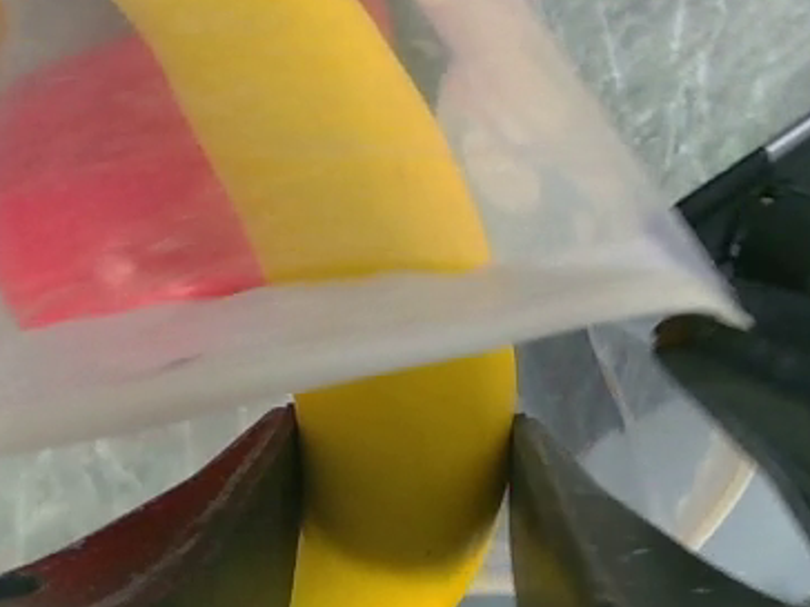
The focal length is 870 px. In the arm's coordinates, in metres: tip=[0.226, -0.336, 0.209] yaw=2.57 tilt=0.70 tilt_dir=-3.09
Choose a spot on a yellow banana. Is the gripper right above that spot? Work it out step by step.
Yellow banana: at (321, 138)
Spot straight below the gripper: (409, 431)
Offset right in the image ≈ -0.014 m
Offset up in the image ≈ 0.054 m
Image right, in the arm's axes = (cos(yaw), sin(yaw)) = (cos(2.57), sin(2.57)) = (-0.841, 0.541)
Image up, in the arm's axes = (-sin(yaw), cos(yaw)) = (-0.541, -0.841)
Move = offset right × image right + offset up × image up = -0.014 × (-0.841, 0.541) + 0.054 × (-0.541, -0.841) = (-0.017, -0.053) m
Target = tip + move = (0.226, -0.336) + (-0.017, -0.053) = (0.209, -0.389) m
Distance to move = √((-0.017)² + (-0.053)²) = 0.056 m
Lined up (within 0.02 m)? 0.056 ≥ 0.02, so no
